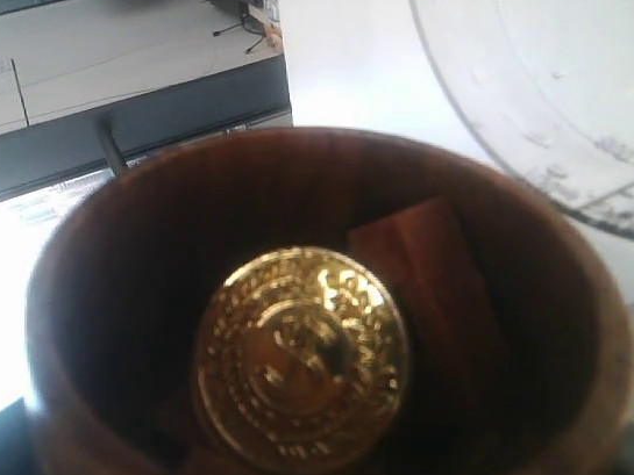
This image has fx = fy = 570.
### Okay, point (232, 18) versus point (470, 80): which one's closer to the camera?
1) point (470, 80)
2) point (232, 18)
1)

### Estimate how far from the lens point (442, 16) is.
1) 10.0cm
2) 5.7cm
1)

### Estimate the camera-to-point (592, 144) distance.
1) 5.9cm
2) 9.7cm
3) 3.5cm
2)

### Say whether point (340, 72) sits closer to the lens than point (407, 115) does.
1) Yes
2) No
2)

